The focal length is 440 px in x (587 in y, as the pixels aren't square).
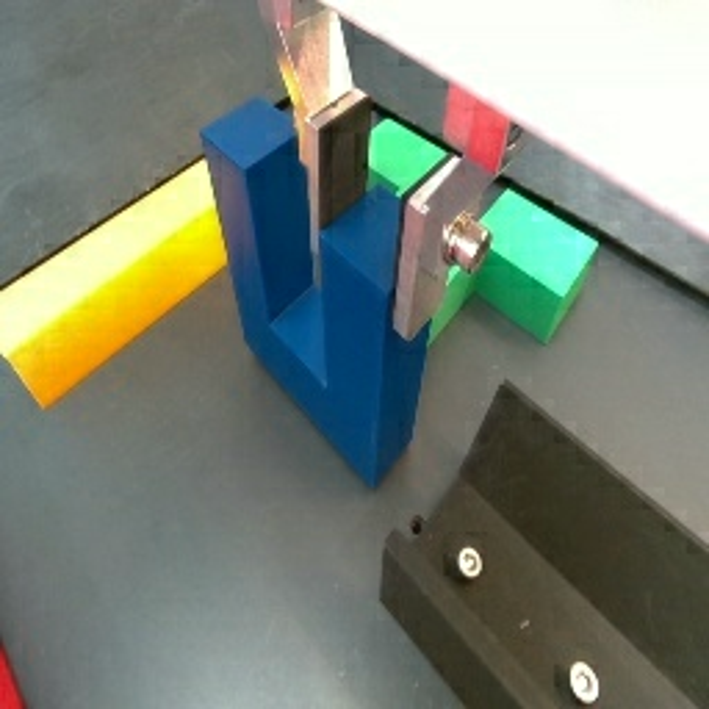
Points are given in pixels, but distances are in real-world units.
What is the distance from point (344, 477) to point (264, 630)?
6.3 cm

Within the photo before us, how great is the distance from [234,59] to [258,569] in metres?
0.311

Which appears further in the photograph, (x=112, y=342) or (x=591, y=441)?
(x=112, y=342)

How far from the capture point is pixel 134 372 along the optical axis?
250mm

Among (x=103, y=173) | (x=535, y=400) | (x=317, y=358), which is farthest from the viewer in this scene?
(x=103, y=173)

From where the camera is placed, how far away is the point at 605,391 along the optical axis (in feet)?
0.770

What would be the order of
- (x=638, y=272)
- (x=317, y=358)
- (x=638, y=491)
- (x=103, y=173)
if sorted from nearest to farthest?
1. (x=638, y=491)
2. (x=317, y=358)
3. (x=638, y=272)
4. (x=103, y=173)

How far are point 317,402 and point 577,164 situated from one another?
0.219 meters

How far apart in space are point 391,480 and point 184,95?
10.97 inches

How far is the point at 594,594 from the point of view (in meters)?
0.176

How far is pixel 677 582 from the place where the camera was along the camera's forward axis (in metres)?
0.161

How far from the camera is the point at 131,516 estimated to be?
20.8 centimetres

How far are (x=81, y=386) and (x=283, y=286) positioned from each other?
0.423 ft

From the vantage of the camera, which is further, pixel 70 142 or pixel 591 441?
pixel 70 142

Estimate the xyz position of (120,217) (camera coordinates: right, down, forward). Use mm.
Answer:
(-136, -63, 260)

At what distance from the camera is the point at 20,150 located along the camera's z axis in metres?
0.282

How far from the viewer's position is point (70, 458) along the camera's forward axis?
0.735 ft

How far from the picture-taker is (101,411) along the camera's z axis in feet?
0.779

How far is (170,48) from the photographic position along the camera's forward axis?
332mm

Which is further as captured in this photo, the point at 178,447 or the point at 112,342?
the point at 112,342

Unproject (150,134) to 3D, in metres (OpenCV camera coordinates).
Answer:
(-0.147, -0.127, 0.325)

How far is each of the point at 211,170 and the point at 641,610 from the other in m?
0.223

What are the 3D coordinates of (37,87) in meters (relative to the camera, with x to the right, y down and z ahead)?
(-0.206, -0.136, 0.287)
